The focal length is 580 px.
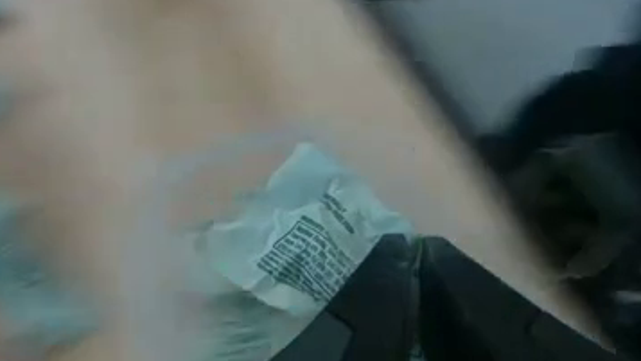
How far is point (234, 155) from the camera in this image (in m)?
0.264

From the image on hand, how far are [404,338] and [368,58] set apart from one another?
0.873ft

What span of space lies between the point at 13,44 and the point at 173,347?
0.575 feet

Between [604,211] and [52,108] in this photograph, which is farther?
[52,108]

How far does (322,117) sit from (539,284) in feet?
0.416

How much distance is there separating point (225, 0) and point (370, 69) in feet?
0.306

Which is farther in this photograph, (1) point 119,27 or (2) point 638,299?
(1) point 119,27

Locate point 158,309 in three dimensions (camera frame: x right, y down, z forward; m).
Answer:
(-0.057, 0.046, 0.215)

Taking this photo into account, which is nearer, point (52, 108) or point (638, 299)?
point (638, 299)

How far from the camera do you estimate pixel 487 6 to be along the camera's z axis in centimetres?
185.6

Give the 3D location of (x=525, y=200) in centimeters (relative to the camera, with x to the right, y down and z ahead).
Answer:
(8.5, 0.8, 23.6)

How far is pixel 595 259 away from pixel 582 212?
0.019m

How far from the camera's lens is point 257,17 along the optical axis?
32.7 cm

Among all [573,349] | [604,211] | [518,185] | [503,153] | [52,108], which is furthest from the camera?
[503,153]

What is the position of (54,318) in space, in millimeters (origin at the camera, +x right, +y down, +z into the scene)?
(-89, 46, 203)

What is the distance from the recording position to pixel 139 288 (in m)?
0.219

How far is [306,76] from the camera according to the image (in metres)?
0.303

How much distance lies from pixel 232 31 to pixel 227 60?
24mm

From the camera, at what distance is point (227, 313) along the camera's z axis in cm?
20.4

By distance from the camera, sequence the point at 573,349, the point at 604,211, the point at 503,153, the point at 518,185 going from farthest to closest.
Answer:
the point at 503,153
the point at 518,185
the point at 604,211
the point at 573,349

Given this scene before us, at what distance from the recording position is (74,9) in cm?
30.9

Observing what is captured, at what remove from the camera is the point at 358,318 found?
7.2 cm

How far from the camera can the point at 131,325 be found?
210mm
